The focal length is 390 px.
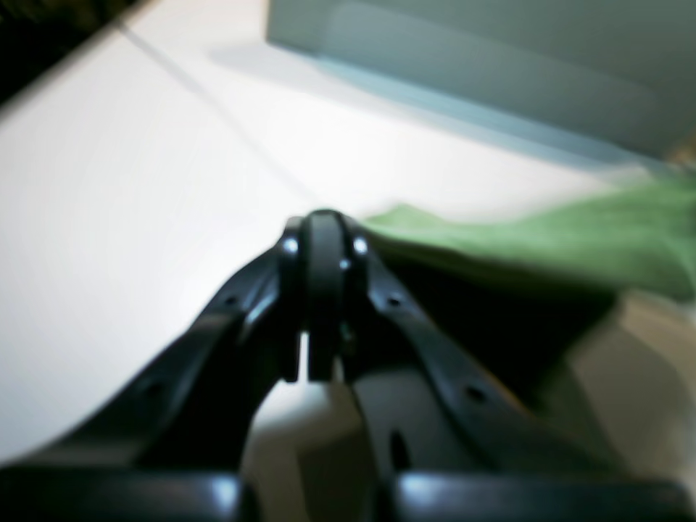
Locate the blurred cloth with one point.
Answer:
[566, 232]

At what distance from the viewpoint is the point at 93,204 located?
0.376 metres

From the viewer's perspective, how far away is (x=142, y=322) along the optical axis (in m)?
0.313

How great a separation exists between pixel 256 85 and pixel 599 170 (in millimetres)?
591

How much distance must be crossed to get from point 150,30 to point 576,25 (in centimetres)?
67.4

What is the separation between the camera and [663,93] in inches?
27.51

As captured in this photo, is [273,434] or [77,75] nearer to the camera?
[273,434]

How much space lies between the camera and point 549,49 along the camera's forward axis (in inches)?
26.15

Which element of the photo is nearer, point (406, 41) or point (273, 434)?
point (273, 434)

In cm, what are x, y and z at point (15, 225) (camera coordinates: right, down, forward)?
(-30.8, -3.3, 33.7)

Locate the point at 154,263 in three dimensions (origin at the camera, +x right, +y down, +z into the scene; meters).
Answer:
(-0.181, 0.002, 0.352)

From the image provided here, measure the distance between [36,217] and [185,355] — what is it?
39.2cm

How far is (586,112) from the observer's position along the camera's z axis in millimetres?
731

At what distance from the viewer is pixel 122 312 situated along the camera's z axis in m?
0.314

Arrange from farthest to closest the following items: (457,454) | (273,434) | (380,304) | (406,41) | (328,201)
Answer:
(406,41) > (328,201) > (273,434) > (380,304) > (457,454)

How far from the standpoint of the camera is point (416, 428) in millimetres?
72

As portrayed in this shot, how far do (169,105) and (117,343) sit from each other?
0.353 m

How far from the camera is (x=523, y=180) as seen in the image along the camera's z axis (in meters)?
0.623
